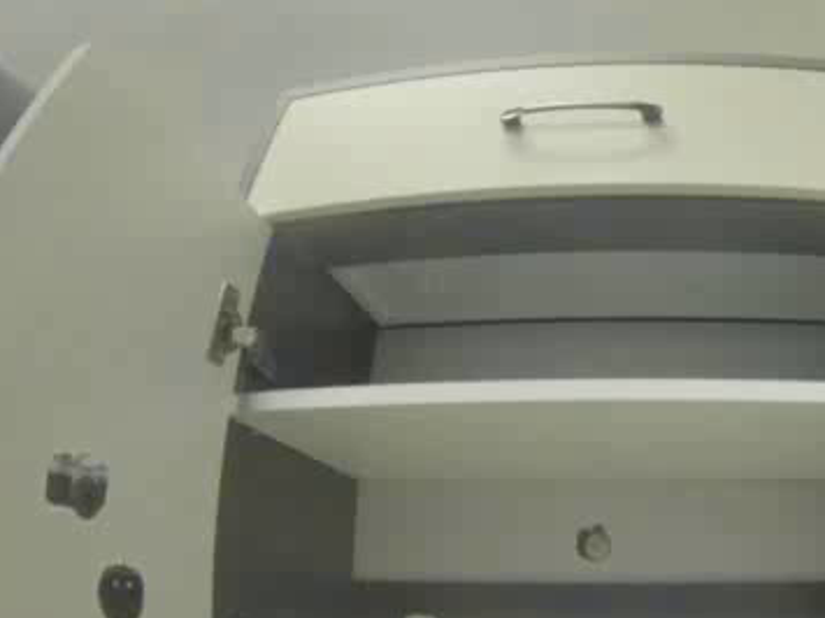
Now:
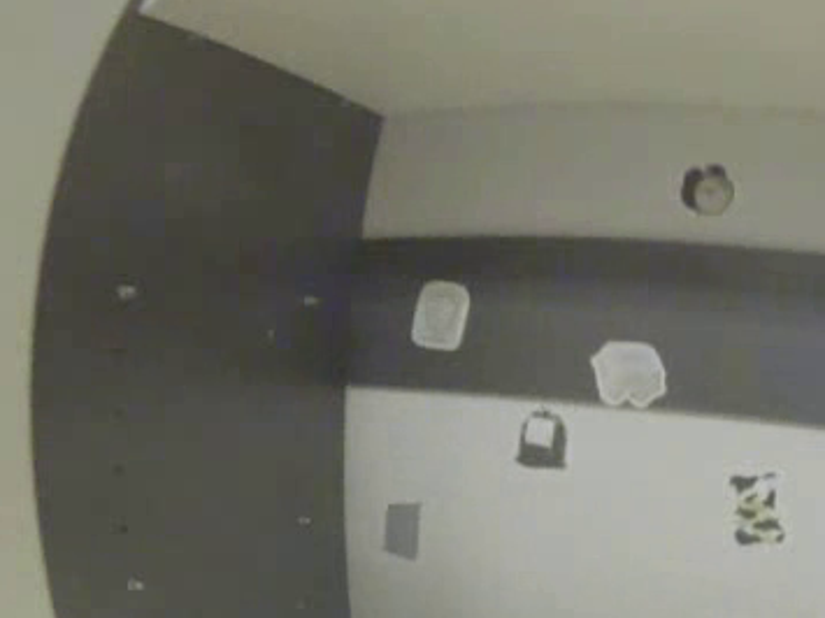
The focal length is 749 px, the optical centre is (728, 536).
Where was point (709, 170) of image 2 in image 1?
[594, 529]
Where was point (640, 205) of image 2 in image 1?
[550, 558]
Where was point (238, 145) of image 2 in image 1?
[286, 518]
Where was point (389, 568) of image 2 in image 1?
out of view
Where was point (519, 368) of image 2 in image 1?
out of view
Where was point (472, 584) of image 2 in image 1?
out of view
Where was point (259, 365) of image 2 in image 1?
out of view
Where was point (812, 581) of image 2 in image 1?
out of view
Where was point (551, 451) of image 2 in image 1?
out of view
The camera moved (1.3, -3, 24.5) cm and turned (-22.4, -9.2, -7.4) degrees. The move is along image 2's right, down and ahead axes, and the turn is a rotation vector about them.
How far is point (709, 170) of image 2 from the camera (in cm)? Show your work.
Same point in image 1: (594, 529)
Lens distortion: too large to triangulate
Depth ≈ 43.8 cm
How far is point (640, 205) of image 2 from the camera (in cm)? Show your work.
Same point in image 1: (550, 558)
Lens distortion: too large to triangulate
Depth ≈ 44.6 cm
